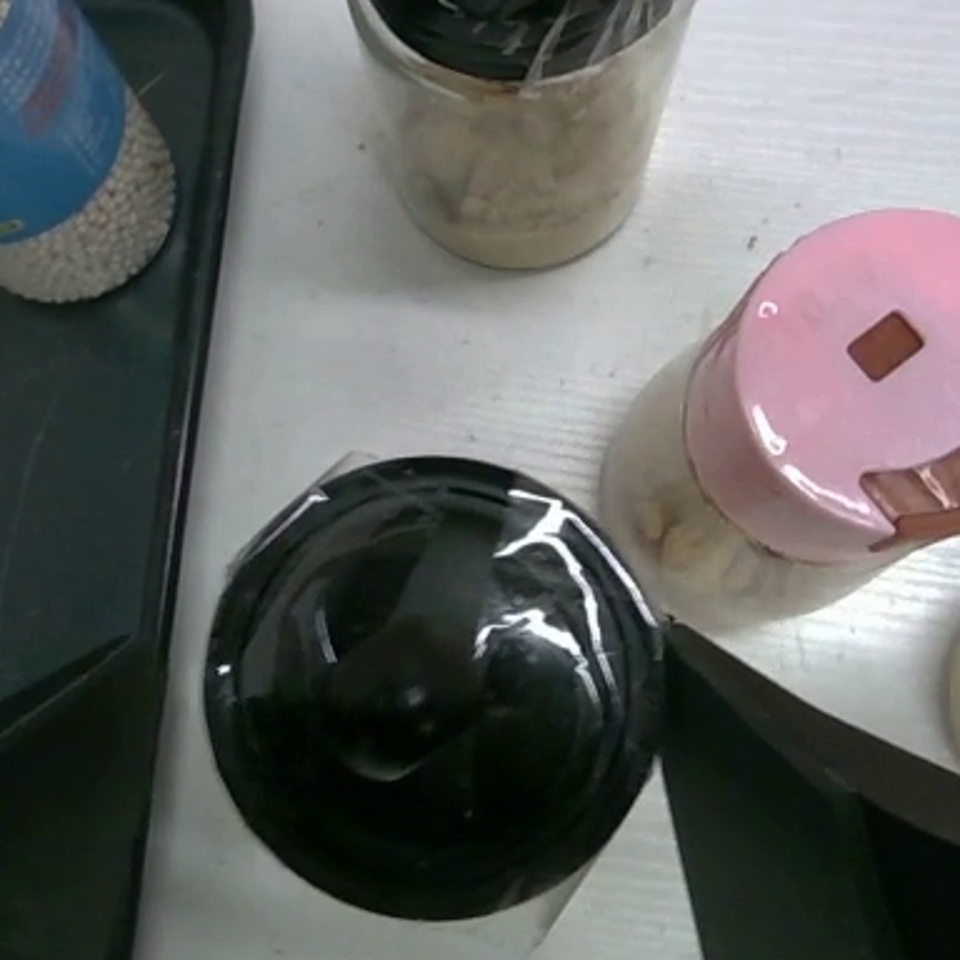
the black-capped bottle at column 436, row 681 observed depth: 113 millimetres
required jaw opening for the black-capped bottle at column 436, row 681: 57 millimetres
